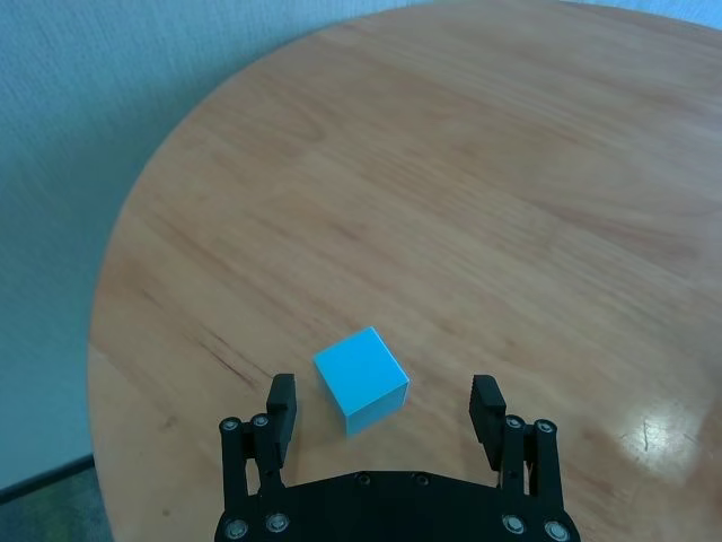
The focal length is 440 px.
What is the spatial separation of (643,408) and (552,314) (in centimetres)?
5.9

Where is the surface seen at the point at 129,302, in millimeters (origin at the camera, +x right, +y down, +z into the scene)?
(-122, 14, 237)

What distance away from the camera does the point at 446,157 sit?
0.999 ft

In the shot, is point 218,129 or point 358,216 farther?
point 218,129

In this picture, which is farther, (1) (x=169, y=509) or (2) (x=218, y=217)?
(2) (x=218, y=217)

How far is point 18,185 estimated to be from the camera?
405mm

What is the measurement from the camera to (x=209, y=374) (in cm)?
21.4

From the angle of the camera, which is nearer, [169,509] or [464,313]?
[169,509]

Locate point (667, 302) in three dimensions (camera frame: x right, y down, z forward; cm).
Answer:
(16.9, 1.4, 23.7)

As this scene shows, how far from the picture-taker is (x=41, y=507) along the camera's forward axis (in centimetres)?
84.2

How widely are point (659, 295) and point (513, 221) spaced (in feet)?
0.287

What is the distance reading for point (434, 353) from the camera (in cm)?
22.0

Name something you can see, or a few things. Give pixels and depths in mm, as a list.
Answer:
- loose blue block (362,381): 180 mm

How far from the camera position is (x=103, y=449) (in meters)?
0.193

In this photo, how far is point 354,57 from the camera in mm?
378

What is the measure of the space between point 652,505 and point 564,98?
28.7 centimetres

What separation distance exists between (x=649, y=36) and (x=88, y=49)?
48.0 centimetres

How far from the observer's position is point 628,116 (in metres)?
0.330
